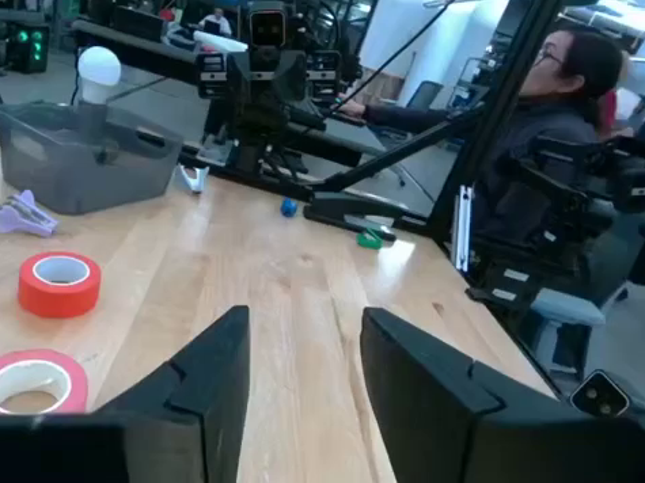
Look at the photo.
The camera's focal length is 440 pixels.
Prompt: Switching this landscape shot to portrait by rotating it 90 degrees to the right, is the red tape roll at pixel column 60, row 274 above or below the workstation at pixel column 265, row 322?
Response: above

Prompt: After turning the image a quarter turn clockwise, would the red tape roll sit above or below the workstation?
Response: above

